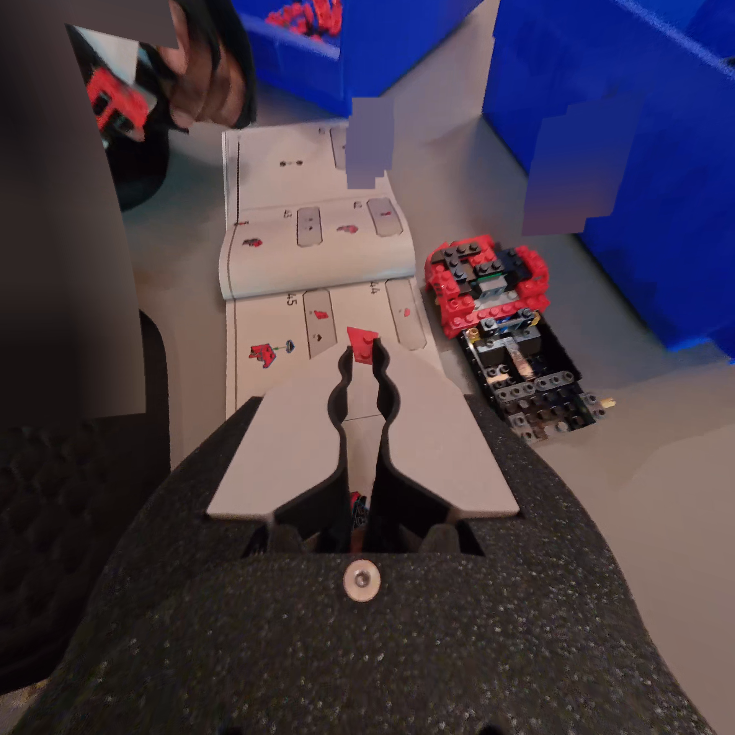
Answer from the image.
<question>Guess how far the black chassis at (x=525, y=378) is from the lens.
1. 6.9 in
2. 13.4 in
3. 3.5 in
4. 1.8 in</question>
<answer>1.</answer>
<question>Could you estimate how far the flat red wedge plate at (x=361, y=342) is from the camera?
1. 5.7 in
2. 3.9 in
3. 12.1 in
4. 8.3 in</question>
<answer>1.</answer>
<question>distance camera the booklet at (x=318, y=254)
1. 19.2 in
2. 7.9 in
3. 12.3 in</question>
<answer>2.</answer>
<question>I want to know how far pixel (x=404, y=260) is from the camera.
1. 5.1 in
2. 12.3 in
3. 8.0 in
4. 19.0 in</question>
<answer>3.</answer>
<question>depth of pixel (x=298, y=141)
1. 6.3 in
2. 3.7 in
3. 10.6 in
4. 17.8 in</question>
<answer>3.</answer>
<question>whats closer to the camera pixel (x=648, y=351) or pixel (x=352, y=477)
1. pixel (x=352, y=477)
2. pixel (x=648, y=351)</question>
<answer>1.</answer>
<question>Which is further into the scene, pixel (x=582, y=363) or pixel (x=431, y=41)?
1. pixel (x=582, y=363)
2. pixel (x=431, y=41)</question>
<answer>2.</answer>
<question>What's the camera's distance to pixel (x=425, y=413)?
1. 2.1 in
2. 3.5 in
3. 1.3 in</question>
<answer>2.</answer>
